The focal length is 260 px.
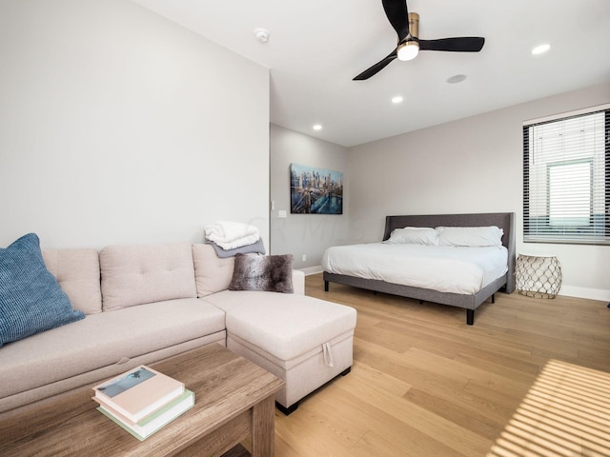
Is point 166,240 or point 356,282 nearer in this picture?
point 166,240

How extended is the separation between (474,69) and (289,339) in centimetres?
341

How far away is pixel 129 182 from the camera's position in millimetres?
2047

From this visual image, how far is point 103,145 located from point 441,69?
3337mm

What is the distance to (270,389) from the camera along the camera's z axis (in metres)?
0.96

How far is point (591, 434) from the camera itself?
49.2 inches

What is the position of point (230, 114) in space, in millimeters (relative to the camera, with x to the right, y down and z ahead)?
(-748, -1138, 2617)

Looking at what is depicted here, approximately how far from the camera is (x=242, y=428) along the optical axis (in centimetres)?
93

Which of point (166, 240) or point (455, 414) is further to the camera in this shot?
point (166, 240)

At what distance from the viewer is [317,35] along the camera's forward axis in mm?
2393

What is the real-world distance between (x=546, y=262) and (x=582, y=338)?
1.68 metres

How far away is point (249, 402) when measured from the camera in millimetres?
890

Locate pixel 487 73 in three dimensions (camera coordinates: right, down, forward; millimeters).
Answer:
(2067, -1754, 2967)

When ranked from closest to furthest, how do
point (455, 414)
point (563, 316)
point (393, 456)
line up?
point (393, 456) < point (455, 414) < point (563, 316)

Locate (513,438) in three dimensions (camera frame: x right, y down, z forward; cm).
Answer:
(98, 98, 123)

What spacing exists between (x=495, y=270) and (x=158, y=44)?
4.04 meters

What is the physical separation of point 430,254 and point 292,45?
8.76ft

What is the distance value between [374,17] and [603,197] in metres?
3.54

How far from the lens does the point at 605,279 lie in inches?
126

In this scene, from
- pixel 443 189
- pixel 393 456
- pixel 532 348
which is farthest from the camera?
pixel 443 189

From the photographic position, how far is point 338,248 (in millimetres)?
3768

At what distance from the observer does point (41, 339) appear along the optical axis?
48.8 inches

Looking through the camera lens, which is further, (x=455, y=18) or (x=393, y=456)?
(x=455, y=18)
